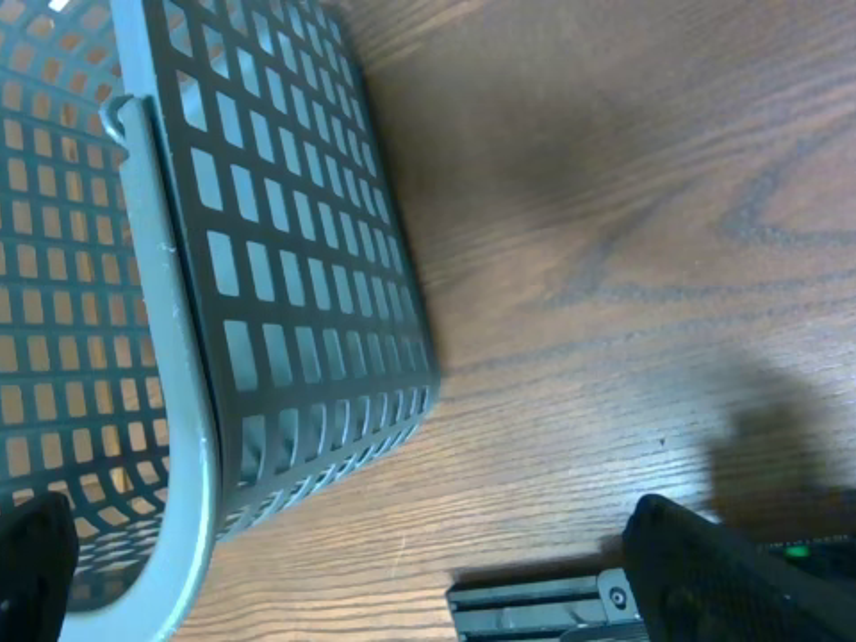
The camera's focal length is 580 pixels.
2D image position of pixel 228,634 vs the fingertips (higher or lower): Lower.
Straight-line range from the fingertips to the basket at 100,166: 43 centimeters.
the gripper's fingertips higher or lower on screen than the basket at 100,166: Lower.
